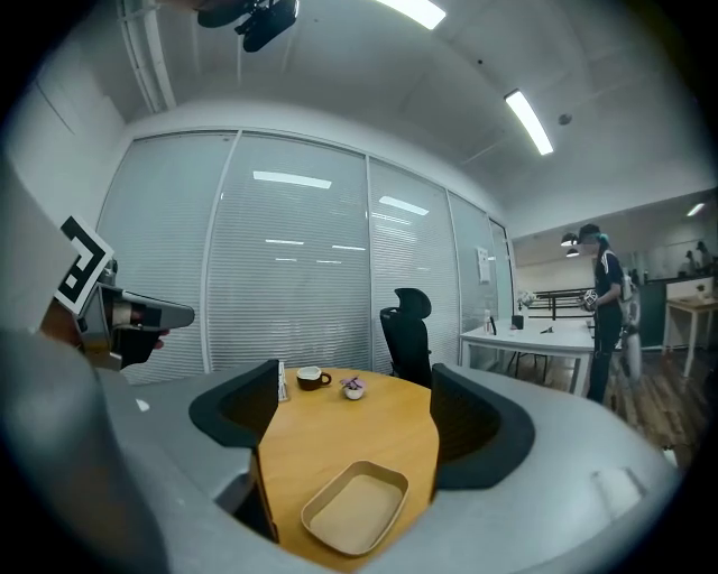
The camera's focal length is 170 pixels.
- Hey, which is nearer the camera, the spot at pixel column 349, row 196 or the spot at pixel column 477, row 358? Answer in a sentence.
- It looks like the spot at pixel column 349, row 196 is nearer.
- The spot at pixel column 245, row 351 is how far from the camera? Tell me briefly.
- Close to 80.8 cm.
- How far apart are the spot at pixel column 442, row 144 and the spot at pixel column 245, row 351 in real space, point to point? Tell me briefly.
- 300.9 cm or so.
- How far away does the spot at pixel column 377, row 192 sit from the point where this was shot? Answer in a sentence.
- It's 124.8 cm away.
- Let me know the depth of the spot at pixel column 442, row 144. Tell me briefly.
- About 174.7 cm.
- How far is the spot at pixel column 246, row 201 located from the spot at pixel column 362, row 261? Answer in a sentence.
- My estimate is 84.7 cm.
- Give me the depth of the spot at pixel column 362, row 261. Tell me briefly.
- 114.1 cm.
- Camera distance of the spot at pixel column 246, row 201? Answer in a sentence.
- It's about 87.1 cm away.
